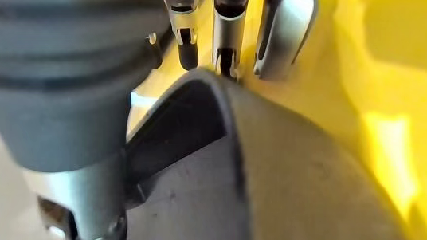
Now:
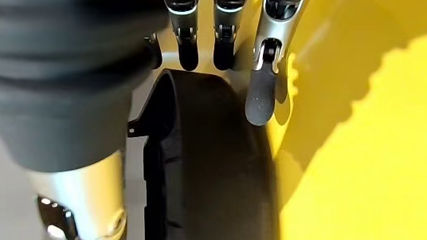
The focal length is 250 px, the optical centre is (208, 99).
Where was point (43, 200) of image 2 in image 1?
on the gripper
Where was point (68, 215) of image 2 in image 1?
on the gripper
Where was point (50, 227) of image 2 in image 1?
on the gripper
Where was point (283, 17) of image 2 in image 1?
moved
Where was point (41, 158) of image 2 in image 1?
on the gripper
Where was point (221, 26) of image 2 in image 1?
moved
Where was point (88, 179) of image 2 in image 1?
on the gripper
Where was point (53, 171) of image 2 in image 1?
on the gripper
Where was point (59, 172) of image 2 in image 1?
on the gripper
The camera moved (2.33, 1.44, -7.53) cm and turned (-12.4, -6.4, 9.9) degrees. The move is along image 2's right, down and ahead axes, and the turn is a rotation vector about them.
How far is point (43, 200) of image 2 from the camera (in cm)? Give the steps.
Same point in image 1: it moves with the camera, so can't triangulate
Depth by eye ~ 7.2 cm
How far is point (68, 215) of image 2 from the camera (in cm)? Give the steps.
Same point in image 1: it moves with the camera, so can't triangulate
Depth by eye ~ 7.6 cm
